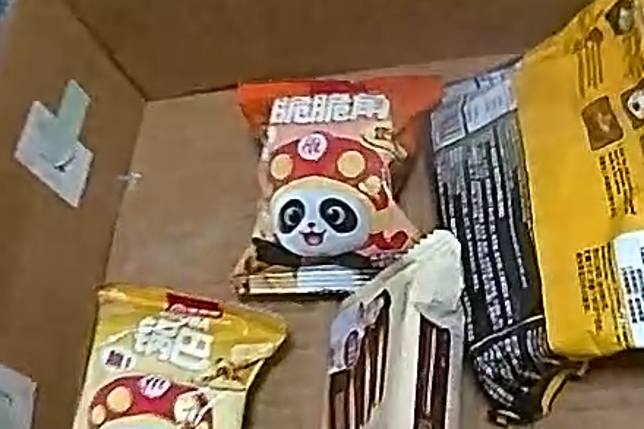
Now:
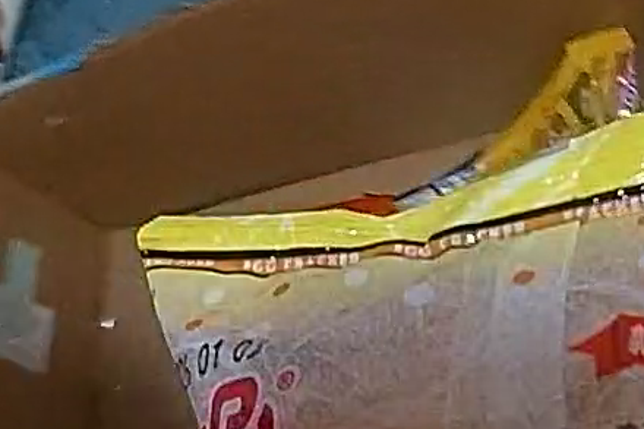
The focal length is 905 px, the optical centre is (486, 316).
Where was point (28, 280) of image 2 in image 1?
[76, 120]
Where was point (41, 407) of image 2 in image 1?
[69, 236]
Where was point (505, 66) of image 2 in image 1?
out of view
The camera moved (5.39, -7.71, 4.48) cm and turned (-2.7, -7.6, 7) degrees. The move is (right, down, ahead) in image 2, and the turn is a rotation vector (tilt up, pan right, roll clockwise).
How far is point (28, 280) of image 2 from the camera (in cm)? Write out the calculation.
Match in image 1: (76, 120)
Lens distortion: too large to triangulate
Depth ≈ 38.8 cm
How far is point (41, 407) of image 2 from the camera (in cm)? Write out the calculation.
Match in image 1: (69, 236)
Lens distortion: too large to triangulate
Depth ≈ 38.6 cm
